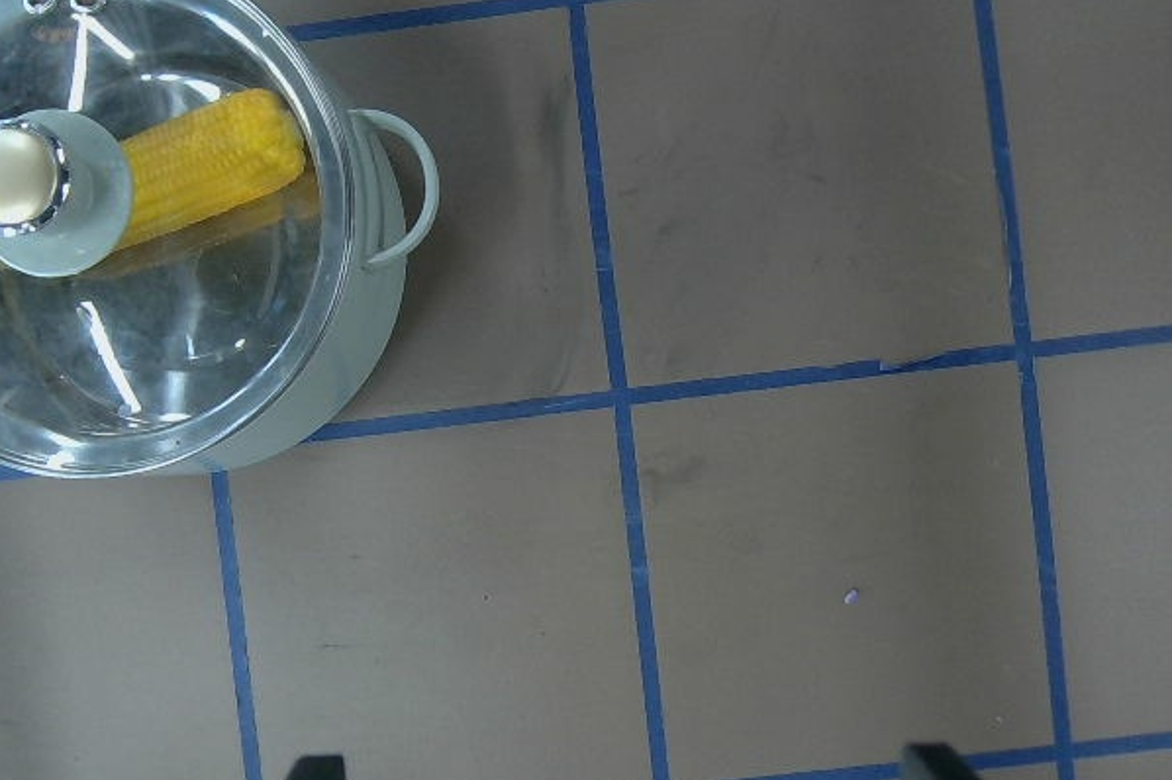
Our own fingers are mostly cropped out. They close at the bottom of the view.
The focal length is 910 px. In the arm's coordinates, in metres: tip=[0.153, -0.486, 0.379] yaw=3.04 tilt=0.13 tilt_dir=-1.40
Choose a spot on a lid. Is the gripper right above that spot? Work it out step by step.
Lid: at (102, 340)
Spot straight below the gripper: (596, 552)
Gap right in the picture: about -0.263 m
Gap up in the picture: about 0.122 m
Picture right, in the arm's axes = (cos(yaw), sin(yaw)) = (cos(3.04), sin(3.04)) = (-0.995, 0.101)
Picture up, in the arm's axes = (-sin(yaw), cos(yaw)) = (-0.101, -0.995)
Move = gap right * picture right + gap up * picture up = -0.263 * (-0.995, 0.101) + 0.122 * (-0.101, -0.995) = (0.249, -0.148) m
Goal = tip + move = (0.153, -0.486) + (0.249, -0.148) = (0.402, -0.634) m
Distance to move = sqrt(0.249^2 + (-0.148)^2) = 0.290 m
Lined up (within 0.02 m)? 0.290 >= 0.02, so no
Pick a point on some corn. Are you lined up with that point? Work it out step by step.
Corn: at (212, 159)
Spot straight below the gripper: (596, 552)
Gap right in the picture: about -0.185 m
Gap up in the picture: about 0.203 m
Picture right, in the arm's axes = (cos(yaw), sin(yaw)) = (cos(3.04), sin(3.04)) = (-0.995, 0.101)
Picture up, in the arm's axes = (-sin(yaw), cos(yaw)) = (-0.101, -0.995)
Move = gap right * picture right + gap up * picture up = -0.185 * (-0.995, 0.101) + 0.203 * (-0.101, -0.995) = (0.164, -0.221) m
Goal = tip + move = (0.153, -0.486) + (0.164, -0.221) = (0.317, -0.707) m
Distance to move = sqrt(0.164^2 + (-0.221)^2) = 0.275 m
Lined up (within 0.02 m)? 0.275 >= 0.02, so no
